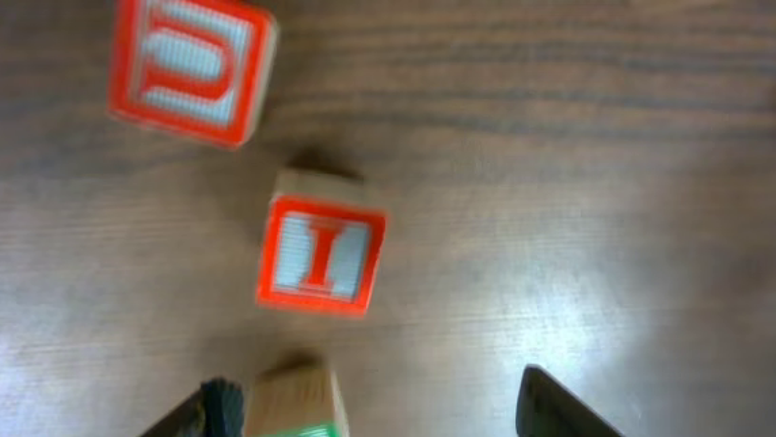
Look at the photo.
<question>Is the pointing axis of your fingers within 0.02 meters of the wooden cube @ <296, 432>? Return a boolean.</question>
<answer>false</answer>
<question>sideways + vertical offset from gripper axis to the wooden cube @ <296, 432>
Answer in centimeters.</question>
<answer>left 1.9 centimeters and down 3.2 centimeters</answer>
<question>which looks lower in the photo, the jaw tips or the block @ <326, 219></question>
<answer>the jaw tips</answer>
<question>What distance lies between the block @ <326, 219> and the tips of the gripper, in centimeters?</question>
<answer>approx. 4.4 centimeters</answer>
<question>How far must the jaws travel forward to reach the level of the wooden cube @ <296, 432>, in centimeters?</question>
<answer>approx. 1.9 centimeters</answer>
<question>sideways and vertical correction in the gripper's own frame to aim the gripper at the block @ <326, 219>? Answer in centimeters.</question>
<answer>left 0.9 centimeters and up 2.9 centimeters</answer>
